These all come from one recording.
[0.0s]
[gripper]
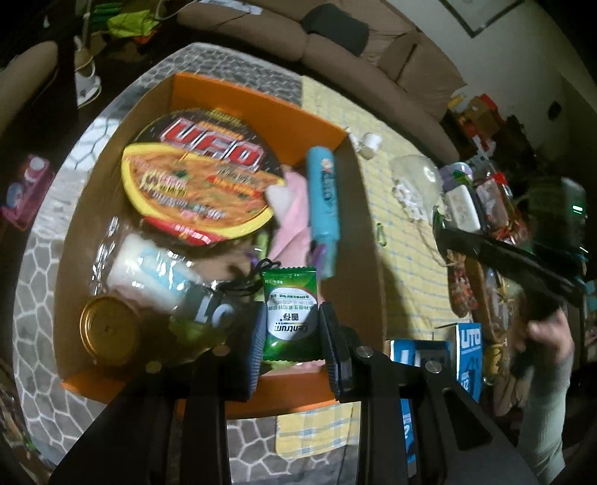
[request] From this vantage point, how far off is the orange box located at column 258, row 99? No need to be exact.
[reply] 0.22m.
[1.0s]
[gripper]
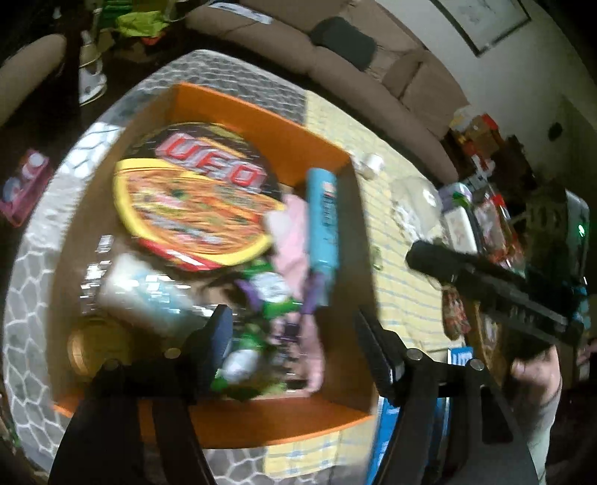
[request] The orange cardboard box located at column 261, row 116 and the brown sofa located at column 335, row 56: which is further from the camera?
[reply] The brown sofa.
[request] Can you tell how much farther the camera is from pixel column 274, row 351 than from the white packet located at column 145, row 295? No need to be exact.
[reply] 0.04m.
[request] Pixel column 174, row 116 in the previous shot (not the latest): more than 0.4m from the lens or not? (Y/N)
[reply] N.
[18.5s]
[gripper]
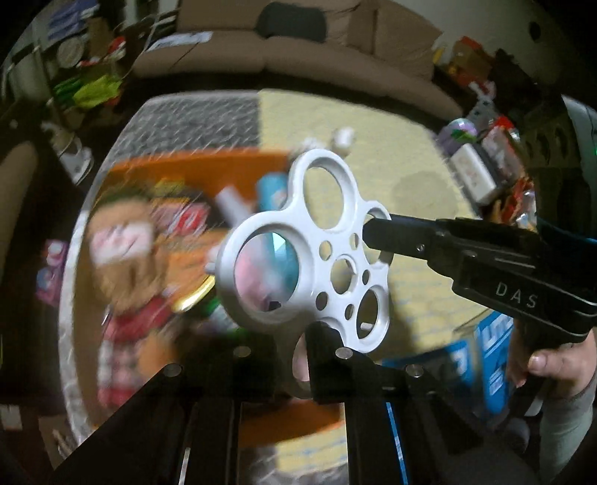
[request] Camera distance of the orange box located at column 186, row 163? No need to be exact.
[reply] 0.24m.
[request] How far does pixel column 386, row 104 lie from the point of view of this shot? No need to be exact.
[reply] 0.95m.
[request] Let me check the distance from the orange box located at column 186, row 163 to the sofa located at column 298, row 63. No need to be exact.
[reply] 0.86m.
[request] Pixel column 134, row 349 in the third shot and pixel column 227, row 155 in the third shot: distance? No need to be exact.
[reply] 0.23m.
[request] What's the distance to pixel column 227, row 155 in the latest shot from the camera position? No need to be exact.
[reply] 0.25m.
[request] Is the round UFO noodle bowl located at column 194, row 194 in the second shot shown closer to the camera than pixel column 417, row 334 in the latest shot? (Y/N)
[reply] Y.
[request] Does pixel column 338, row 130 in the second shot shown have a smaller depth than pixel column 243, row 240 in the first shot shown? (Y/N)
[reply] N.
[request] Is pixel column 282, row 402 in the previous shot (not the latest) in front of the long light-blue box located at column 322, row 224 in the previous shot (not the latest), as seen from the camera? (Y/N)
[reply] Y.
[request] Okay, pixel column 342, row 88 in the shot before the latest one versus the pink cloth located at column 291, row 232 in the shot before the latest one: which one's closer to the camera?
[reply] The pink cloth located at column 291, row 232 in the shot before the latest one.
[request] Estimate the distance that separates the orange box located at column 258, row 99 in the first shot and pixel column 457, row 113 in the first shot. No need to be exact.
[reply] 2.20m.
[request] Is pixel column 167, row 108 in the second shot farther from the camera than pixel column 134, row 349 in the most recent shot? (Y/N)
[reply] Y.
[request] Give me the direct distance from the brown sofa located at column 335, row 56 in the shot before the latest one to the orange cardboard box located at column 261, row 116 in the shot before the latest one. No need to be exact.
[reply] 1.11m.
